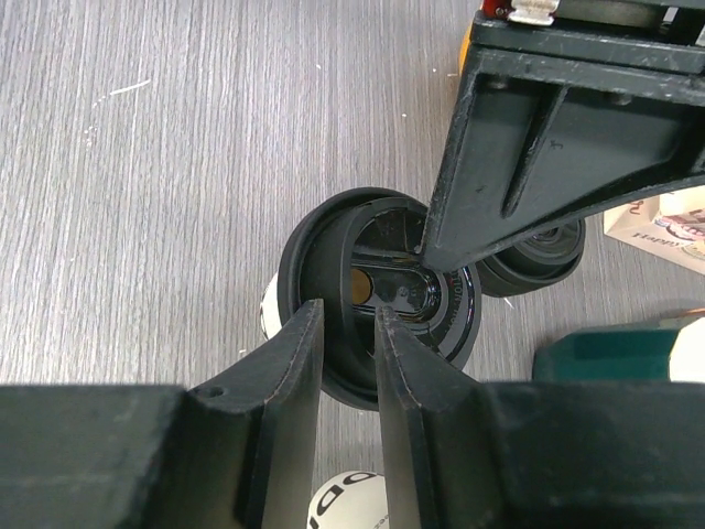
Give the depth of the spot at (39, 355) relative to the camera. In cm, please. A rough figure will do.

21 centimeters

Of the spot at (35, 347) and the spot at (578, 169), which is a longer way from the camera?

the spot at (35, 347)

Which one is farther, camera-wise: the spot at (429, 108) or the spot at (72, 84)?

the spot at (429, 108)

